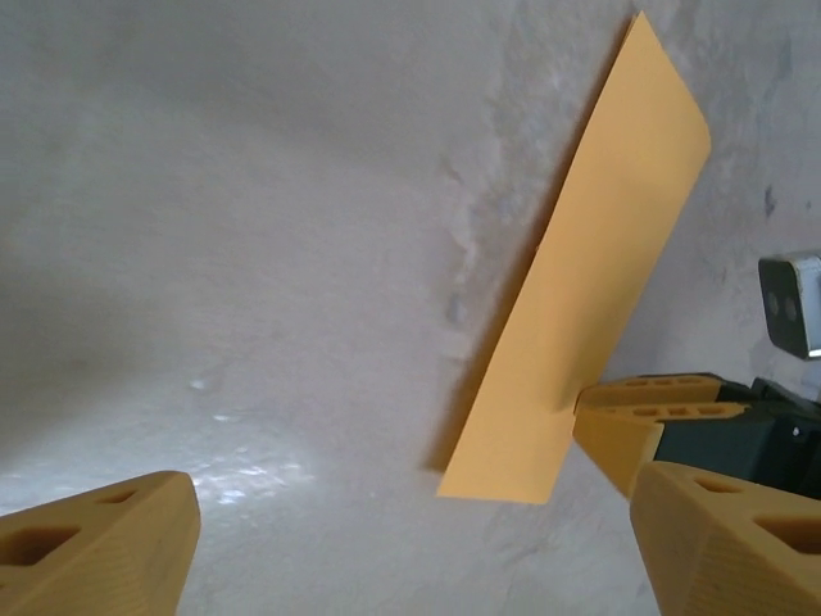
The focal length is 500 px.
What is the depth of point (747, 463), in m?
0.181
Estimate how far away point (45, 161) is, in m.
0.091
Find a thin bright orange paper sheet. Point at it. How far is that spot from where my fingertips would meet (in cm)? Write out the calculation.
Where the fingertips would meet: at (409, 487), depth ≈ 9.4 cm
Thin bright orange paper sheet: at (643, 150), depth ≈ 22.4 cm
Ahead = object depth - fingertip depth = 22.4 - 9.4 = 13.0 cm
Right of the fingertips ≈ 10.7 cm
Down from the fingertips ≈ -10.4 cm
Distance = sqrt(ahead^2 + right^2 + down^2) = sqrt(13.0^2 + 10.7^2 + (-10.4)^2) = 19.8 cm
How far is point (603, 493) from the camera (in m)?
0.296
